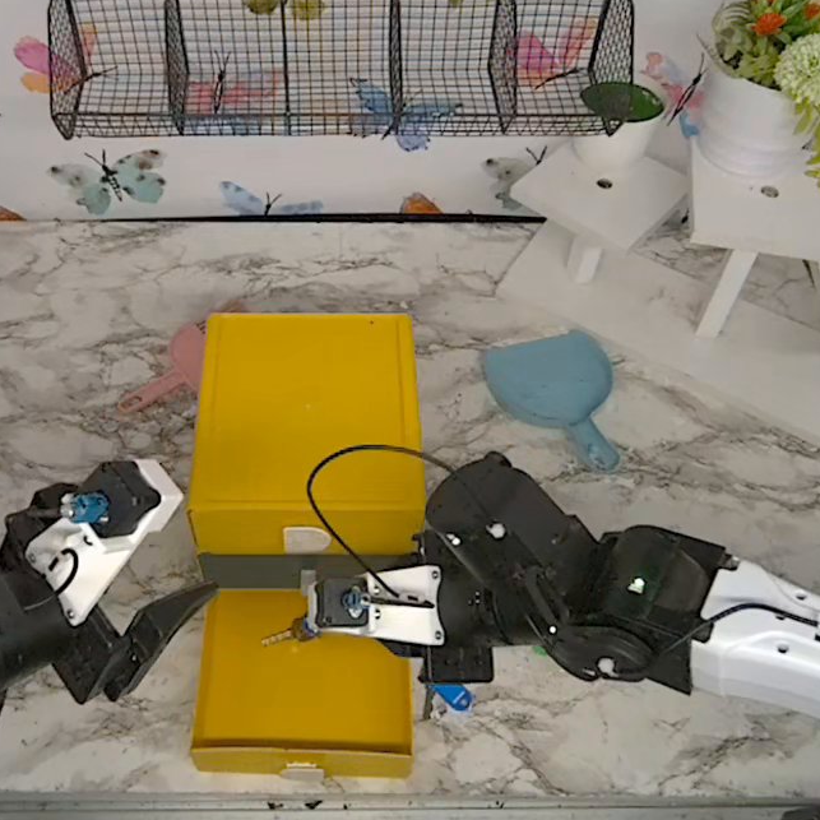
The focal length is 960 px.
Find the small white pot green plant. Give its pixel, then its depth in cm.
(624, 116), 102.8 cm
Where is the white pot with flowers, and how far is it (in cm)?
(777, 95), 86.7 cm
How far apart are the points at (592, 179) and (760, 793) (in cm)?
62.3
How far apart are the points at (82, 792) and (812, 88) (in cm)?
87.8
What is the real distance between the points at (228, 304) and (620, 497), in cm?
50.1
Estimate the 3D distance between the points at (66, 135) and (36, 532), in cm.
52.7
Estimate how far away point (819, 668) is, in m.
0.48
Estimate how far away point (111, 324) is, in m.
1.15
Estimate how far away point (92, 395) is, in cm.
108.5
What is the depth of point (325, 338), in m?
0.85
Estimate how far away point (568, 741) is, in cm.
85.0
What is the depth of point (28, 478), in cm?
101.7
